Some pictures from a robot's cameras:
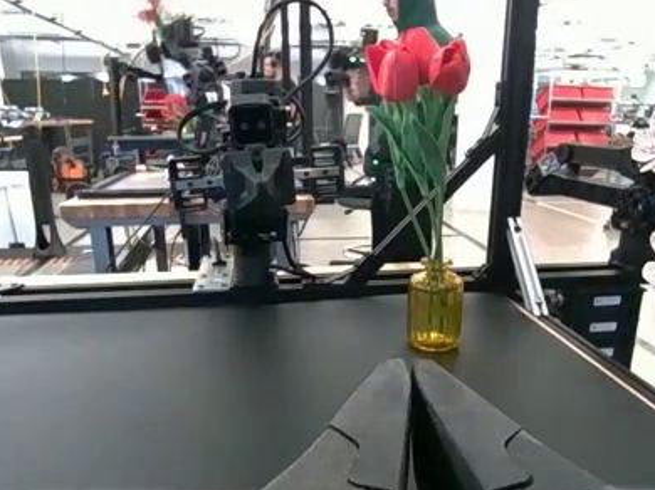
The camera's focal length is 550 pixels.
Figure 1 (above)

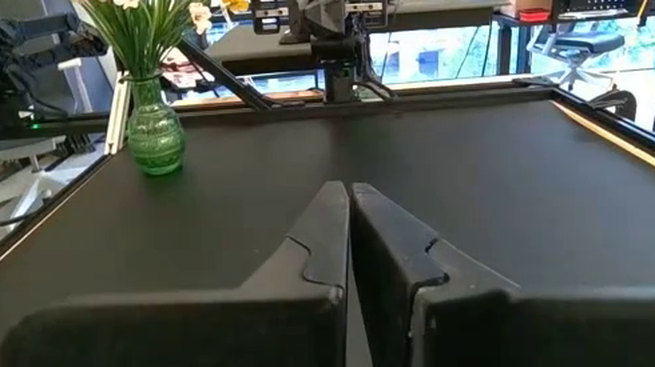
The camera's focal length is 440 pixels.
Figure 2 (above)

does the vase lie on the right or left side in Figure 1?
right
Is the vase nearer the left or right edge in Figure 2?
left
